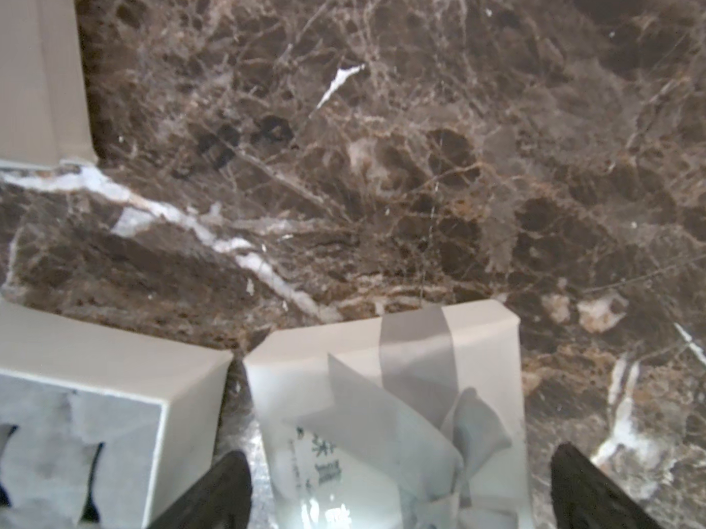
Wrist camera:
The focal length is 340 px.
Q1. Suppose the planner flips the frame vertically. Which side, left or right, holds the lift-off lid box at (72, 338)?
[A] left [B] right
A1. A

Q2. To spot the lift-off lid box at (72, 338) near the end of an edge-to-edge sweep of the photo, should the sweep begin at the left or right edge?
[A] right [B] left
A2. A

